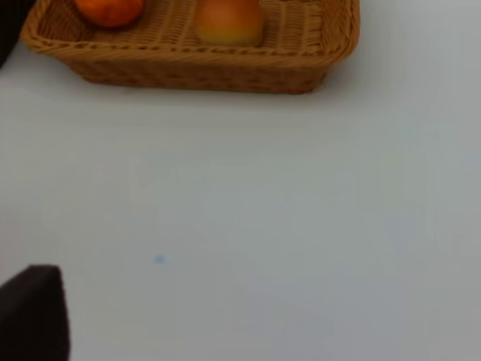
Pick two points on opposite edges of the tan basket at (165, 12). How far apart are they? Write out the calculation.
Actual size ≈ 29.4 cm
Endpoints: (32, 9), (358, 18)
Size in pixels = √((358 - 32)² + (18 - 9)²) = 326 px
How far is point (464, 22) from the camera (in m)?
0.611
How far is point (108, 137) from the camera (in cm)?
51.7
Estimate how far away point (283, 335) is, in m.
0.387
